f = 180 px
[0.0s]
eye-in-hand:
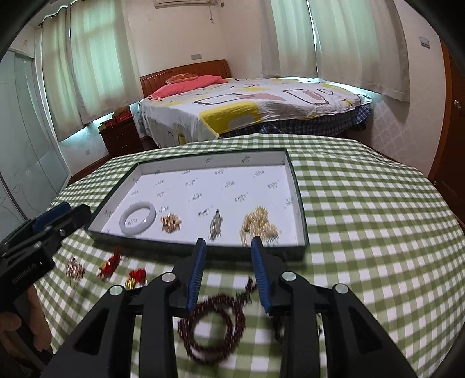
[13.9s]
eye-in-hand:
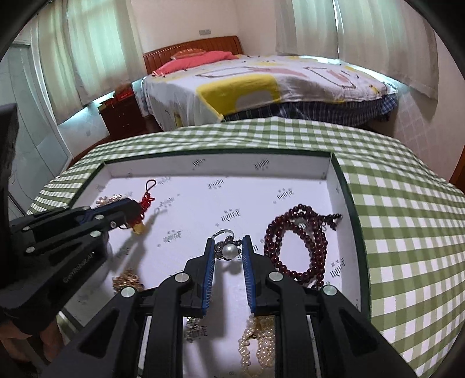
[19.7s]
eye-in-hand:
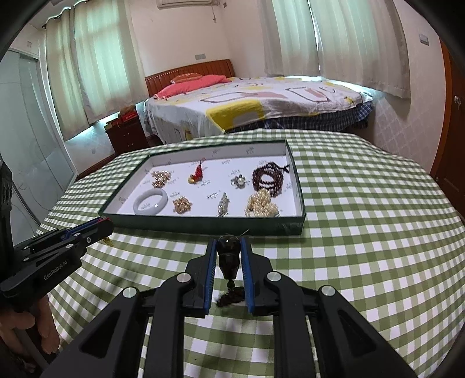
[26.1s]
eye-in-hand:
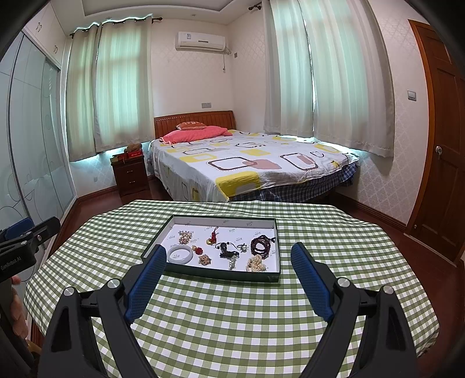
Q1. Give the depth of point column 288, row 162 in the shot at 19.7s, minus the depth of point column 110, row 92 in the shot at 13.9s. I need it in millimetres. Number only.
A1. -1225

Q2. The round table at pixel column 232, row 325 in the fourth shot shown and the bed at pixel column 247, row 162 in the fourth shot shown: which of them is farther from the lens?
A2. bed

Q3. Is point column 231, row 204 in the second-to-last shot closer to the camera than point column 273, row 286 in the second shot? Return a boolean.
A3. False

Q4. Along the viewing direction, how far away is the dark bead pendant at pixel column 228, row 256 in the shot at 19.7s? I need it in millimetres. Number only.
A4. 108

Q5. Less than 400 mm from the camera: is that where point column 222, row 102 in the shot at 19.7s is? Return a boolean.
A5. False

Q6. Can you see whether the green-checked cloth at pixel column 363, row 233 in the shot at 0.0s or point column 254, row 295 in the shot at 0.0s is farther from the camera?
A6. green-checked cloth at pixel column 363, row 233 in the shot at 0.0s

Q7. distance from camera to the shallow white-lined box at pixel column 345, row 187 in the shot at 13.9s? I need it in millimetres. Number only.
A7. 130

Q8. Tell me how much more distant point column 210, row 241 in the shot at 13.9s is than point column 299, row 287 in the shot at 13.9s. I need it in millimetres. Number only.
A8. 46

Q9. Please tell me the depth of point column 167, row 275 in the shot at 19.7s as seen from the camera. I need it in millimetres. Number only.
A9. 194

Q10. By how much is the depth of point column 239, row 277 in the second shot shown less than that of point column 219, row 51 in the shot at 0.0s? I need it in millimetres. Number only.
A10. 2010

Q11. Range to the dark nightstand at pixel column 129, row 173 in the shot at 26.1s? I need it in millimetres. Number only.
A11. 2085

